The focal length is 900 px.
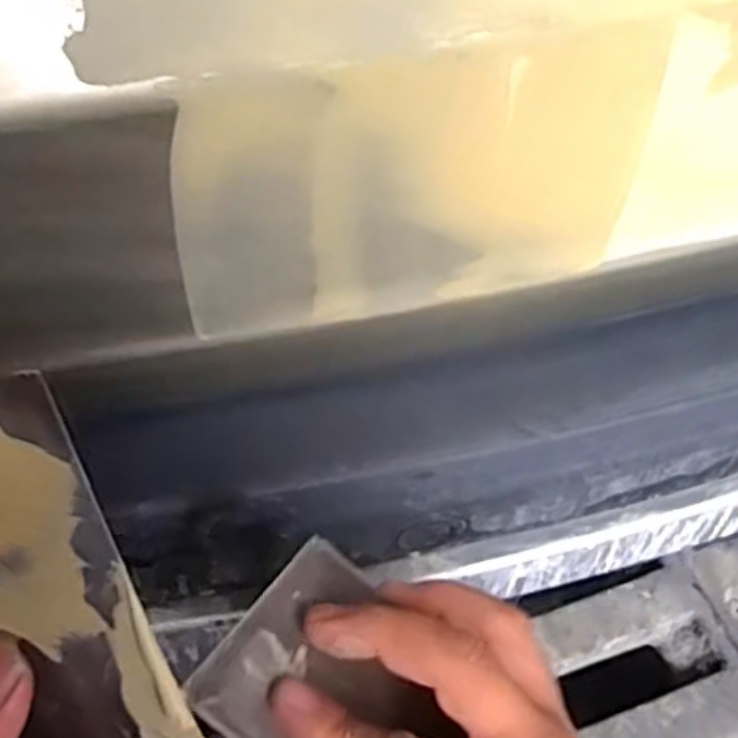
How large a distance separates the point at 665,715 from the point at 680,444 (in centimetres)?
62.4

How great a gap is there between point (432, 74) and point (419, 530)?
0.673ft

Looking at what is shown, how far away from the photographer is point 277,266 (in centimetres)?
31.1

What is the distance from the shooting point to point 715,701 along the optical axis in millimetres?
928

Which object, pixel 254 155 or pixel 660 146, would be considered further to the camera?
pixel 660 146

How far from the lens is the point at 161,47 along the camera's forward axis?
24.4 cm

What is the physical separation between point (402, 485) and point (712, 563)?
2.530 ft

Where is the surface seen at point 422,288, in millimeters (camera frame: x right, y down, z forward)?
(20, -29, 335)

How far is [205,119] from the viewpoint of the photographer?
257 millimetres

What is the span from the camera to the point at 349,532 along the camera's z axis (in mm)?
389

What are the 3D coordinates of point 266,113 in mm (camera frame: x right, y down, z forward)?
(-29, -71, 259)

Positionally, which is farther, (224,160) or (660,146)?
(660,146)

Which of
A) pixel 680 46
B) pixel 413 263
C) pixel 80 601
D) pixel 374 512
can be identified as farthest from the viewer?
pixel 374 512

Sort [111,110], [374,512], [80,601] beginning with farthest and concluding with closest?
1. [374,512]
2. [111,110]
3. [80,601]

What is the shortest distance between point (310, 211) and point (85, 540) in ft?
0.429

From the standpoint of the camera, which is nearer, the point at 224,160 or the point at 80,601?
the point at 80,601

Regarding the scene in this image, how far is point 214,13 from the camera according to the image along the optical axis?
0.241 meters

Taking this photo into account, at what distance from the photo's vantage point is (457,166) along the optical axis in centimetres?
29.2

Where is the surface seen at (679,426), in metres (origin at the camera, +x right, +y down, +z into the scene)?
(0.136, 0.026, 0.400)

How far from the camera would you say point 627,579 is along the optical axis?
101.4cm

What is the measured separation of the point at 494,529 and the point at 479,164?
18.1cm

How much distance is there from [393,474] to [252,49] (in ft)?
0.614

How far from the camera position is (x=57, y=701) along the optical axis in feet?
0.770
